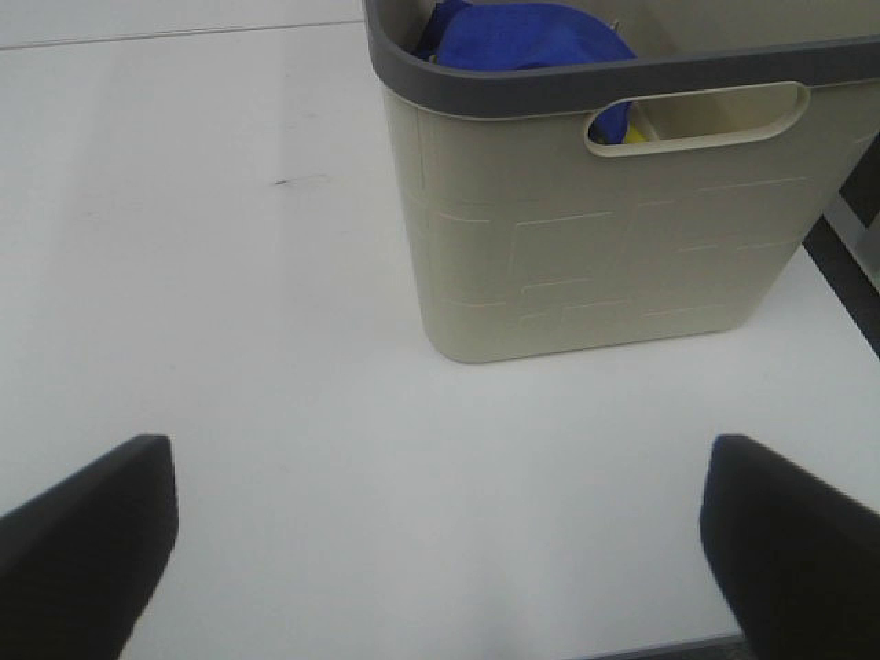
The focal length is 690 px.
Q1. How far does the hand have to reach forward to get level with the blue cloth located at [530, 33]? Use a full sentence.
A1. The forward distance from the fingertips along the tool axis to the blue cloth located at [530, 33] is 43.1 cm.

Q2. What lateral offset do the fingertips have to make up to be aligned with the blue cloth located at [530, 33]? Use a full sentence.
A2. The left/right displacement of the blue cloth located at [530, 33] relative to the tool tip is 7.4 cm right.

